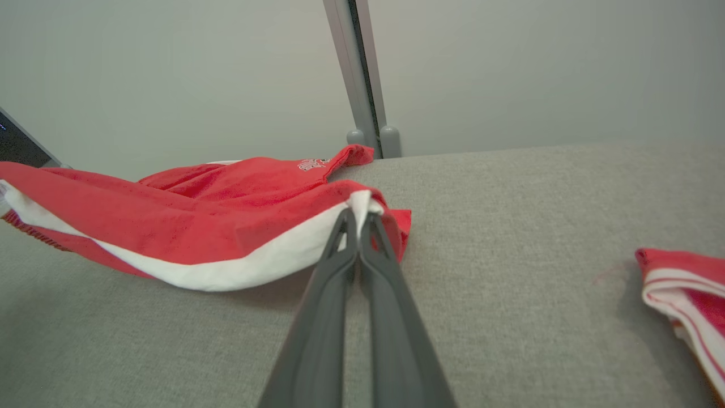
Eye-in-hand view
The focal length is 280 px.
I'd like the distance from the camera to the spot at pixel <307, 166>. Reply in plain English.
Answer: From the lens, the spot at pixel <307, 166> is about 30.3 cm away.
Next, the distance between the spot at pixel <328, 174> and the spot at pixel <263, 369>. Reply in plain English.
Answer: Straight-line distance, the spot at pixel <328, 174> to the spot at pixel <263, 369>: 18.1 cm.
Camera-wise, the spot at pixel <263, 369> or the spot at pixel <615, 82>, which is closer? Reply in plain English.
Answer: Of the spot at pixel <263, 369> and the spot at pixel <615, 82>, the lower depth value goes to the spot at pixel <263, 369>.
